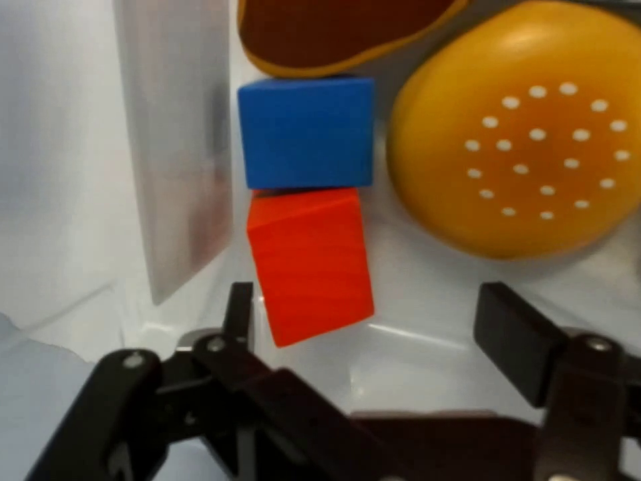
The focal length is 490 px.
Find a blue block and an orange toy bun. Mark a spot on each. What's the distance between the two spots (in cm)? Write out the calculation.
Blue block: at (307, 133), depth ≈ 13.7 cm
Orange toy bun: at (535, 133), depth ≈ 12.0 cm
Gap in the image plane ≈ 5.5 cm
Depth gap = 13.7 - 12.0 = 1.7 cm
Total distance = √(gap in the image plane² + depth gap²) = √(5.5² + 1.7²) = 5.8 cm
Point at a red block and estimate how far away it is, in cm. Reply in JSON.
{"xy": [313, 266], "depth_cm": 13.9}
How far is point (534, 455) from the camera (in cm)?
7.6
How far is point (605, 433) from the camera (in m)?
0.082
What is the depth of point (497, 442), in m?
0.088
